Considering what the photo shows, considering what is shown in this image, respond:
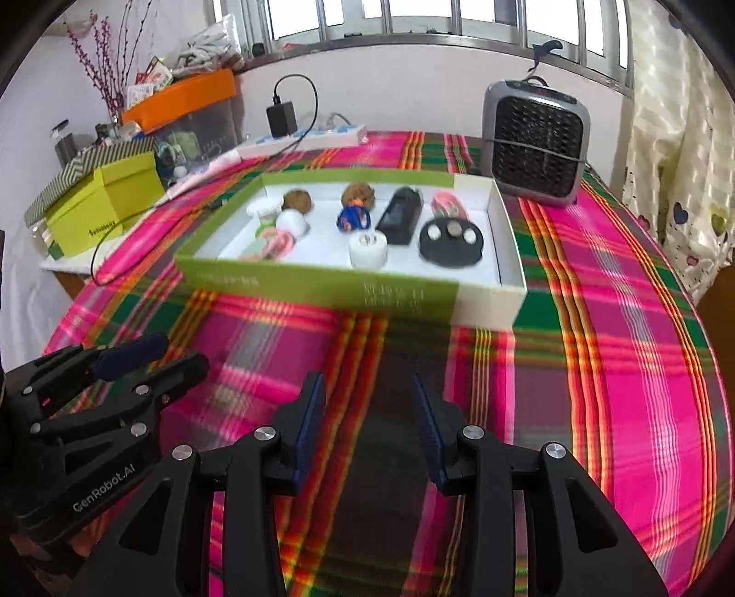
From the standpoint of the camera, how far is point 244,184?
34.9 cm

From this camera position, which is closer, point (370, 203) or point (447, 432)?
point (447, 432)

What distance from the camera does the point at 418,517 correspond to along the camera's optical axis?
95 mm

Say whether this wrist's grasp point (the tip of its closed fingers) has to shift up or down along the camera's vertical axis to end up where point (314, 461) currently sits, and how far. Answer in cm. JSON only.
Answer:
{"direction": "down", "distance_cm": 3.4}

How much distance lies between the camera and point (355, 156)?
0.370 meters

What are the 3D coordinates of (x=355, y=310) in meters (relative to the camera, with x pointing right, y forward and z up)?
(-0.006, 0.168, -0.001)

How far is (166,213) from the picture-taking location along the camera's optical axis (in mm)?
334

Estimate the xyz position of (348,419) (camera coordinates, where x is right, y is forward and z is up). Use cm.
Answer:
(-0.8, 12.9, -5.4)

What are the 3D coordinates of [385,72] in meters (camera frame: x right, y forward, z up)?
(0.039, 0.425, 0.476)

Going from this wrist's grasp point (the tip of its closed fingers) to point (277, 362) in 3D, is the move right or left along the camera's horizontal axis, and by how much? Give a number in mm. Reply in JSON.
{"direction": "left", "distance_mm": 52}

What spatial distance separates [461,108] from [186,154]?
1.908 ft

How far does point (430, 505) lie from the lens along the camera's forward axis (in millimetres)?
98

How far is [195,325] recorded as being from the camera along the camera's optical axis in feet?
0.586

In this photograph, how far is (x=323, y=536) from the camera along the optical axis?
9.1 centimetres

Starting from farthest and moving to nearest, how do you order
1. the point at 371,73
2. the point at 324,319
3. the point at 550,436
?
the point at 371,73 > the point at 324,319 > the point at 550,436

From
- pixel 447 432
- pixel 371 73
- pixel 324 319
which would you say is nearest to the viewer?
pixel 447 432

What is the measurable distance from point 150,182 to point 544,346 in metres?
0.607

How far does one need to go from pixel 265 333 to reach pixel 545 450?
159 mm

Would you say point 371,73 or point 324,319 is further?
point 371,73

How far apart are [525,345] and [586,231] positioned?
18.5 cm

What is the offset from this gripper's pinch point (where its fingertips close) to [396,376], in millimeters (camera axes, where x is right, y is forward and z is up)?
(15, 13, 1)

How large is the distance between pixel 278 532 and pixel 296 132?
1.815 feet

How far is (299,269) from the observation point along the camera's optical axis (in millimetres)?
153

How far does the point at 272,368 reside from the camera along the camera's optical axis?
152mm

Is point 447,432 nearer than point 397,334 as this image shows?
Yes

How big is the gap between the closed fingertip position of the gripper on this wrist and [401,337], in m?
0.039

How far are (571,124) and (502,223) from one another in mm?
149
